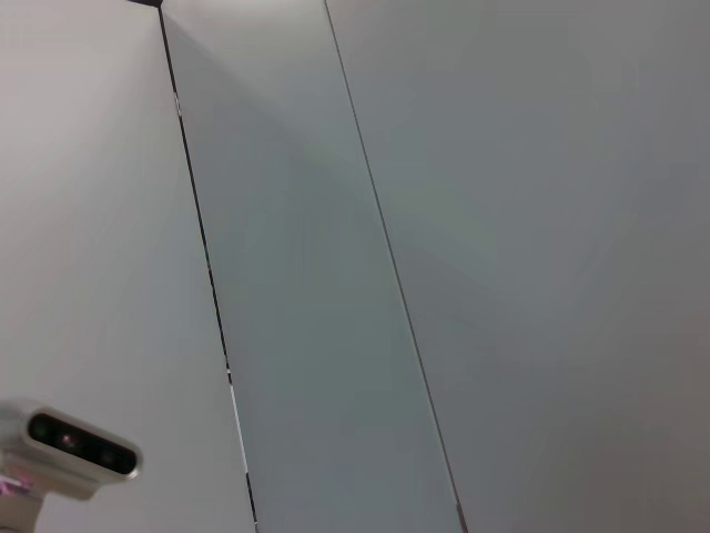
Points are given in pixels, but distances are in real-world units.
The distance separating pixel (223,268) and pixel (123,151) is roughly 23.6 cm.
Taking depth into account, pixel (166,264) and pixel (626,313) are 69.8 cm apart.
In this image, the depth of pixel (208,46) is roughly 104.5 cm.
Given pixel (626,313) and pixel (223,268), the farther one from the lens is pixel (223,268).
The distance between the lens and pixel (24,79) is 98.2 cm.
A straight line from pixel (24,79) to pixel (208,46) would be 26.7 cm long.
